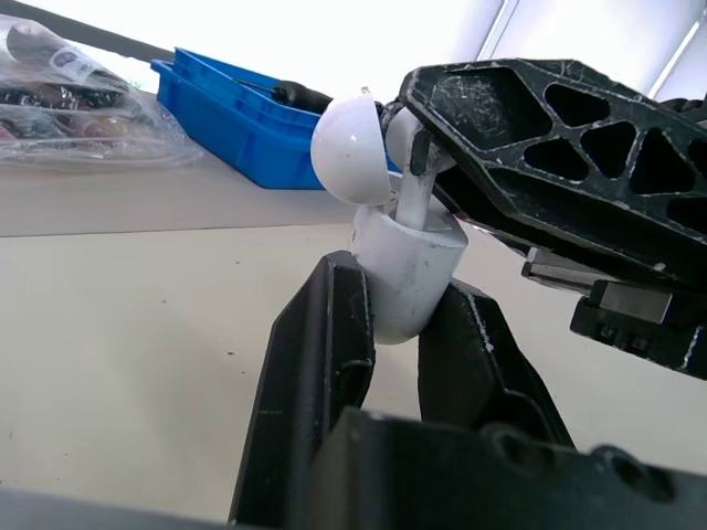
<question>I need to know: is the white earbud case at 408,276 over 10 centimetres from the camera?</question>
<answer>nope</answer>
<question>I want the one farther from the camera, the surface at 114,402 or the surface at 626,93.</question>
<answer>surface at 114,402</answer>
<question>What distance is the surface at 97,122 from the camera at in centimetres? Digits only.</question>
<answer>34.0</answer>
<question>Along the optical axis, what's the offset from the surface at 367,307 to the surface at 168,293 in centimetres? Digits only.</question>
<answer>17.4</answer>
